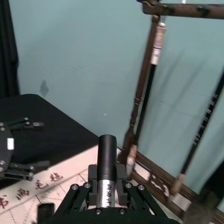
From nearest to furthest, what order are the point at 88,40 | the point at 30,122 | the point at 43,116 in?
the point at 30,122
the point at 88,40
the point at 43,116

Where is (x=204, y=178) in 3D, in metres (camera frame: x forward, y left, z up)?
(0.370, -0.180, -0.130)

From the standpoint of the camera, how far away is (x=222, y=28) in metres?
0.29

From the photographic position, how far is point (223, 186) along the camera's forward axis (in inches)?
8.53

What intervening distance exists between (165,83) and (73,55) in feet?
0.98

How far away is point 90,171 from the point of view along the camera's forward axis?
157mm

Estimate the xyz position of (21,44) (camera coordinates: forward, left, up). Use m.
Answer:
(0.755, 0.389, 0.290)

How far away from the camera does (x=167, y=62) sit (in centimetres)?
36.2

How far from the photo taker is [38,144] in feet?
1.56

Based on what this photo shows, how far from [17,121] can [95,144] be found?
0.803 feet

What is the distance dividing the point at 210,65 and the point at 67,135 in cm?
38.7

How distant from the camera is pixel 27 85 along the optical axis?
805 mm

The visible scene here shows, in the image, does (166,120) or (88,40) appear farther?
(88,40)

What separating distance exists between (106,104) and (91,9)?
0.24m

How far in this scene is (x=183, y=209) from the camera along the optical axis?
0.29 m

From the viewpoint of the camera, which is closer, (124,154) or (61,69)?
(124,154)

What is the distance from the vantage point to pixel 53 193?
0.35 metres
